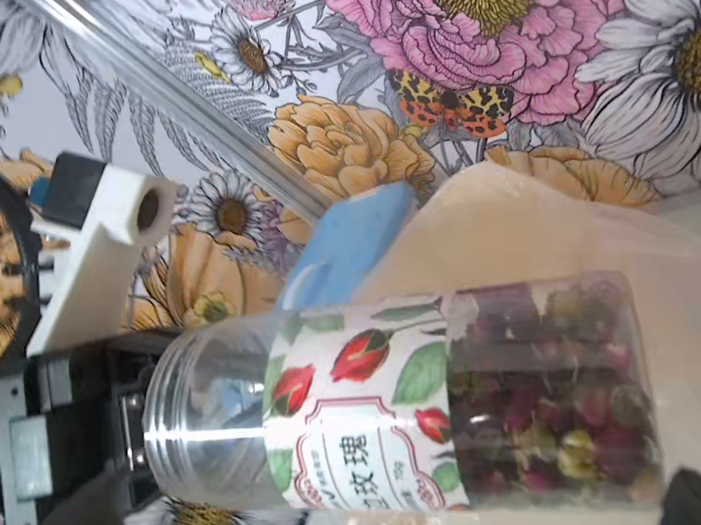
**Question:** How long does the jar measure from end to end?
**Answer:** 16.1cm

**Question:** Tell me how far into the scene the jar sits, measured from the camera.
**Answer:** 14.7cm

